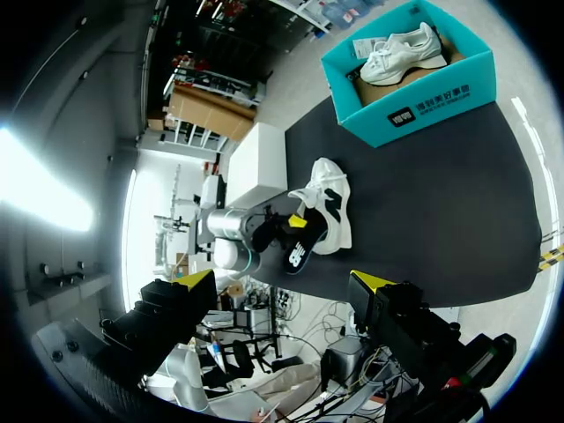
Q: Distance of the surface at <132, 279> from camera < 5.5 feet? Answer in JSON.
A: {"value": false}
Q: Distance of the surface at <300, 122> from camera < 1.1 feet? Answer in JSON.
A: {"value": false}
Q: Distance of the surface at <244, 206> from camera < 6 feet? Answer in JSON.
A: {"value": true}
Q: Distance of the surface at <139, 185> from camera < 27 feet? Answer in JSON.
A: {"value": true}
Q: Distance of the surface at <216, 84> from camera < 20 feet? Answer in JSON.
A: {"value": true}
